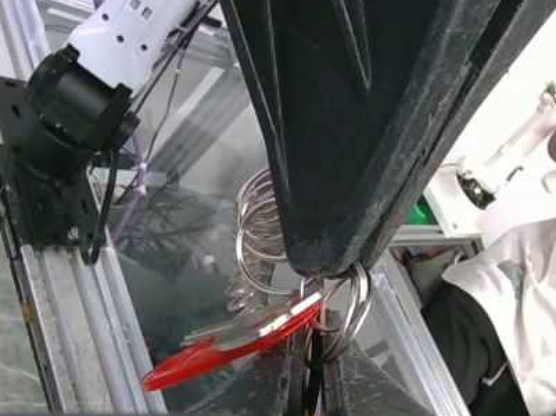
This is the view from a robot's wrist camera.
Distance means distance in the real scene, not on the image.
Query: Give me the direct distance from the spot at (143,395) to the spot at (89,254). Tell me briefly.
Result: 142 mm
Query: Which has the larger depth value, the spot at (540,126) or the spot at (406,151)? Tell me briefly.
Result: That's the spot at (540,126).
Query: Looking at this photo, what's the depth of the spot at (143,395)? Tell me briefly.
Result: It's 488 mm away.
